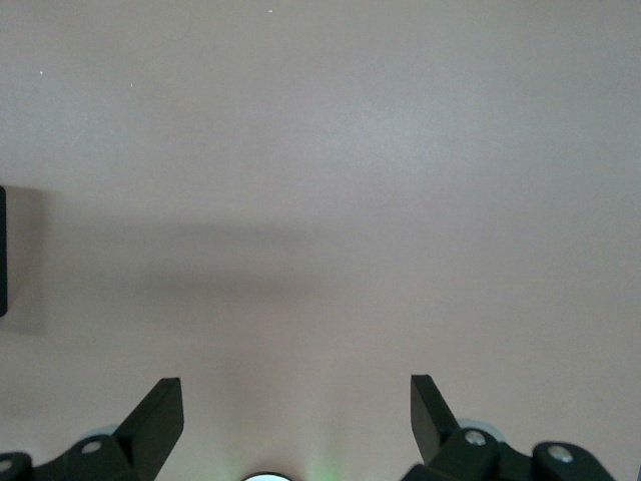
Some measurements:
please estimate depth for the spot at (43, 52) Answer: 58.5 cm
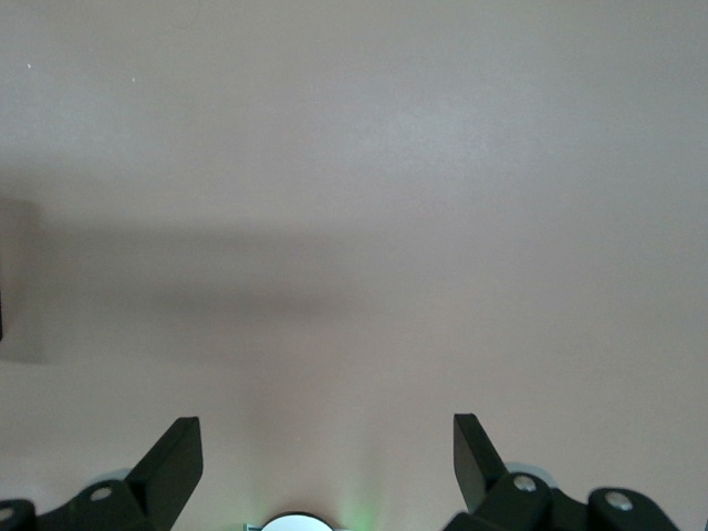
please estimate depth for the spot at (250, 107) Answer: 57.3 cm
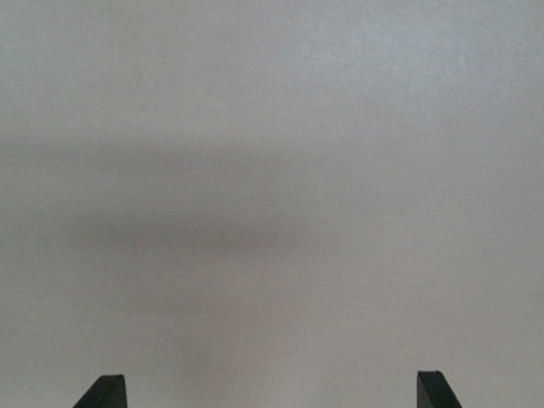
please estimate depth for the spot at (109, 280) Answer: 66.0 cm
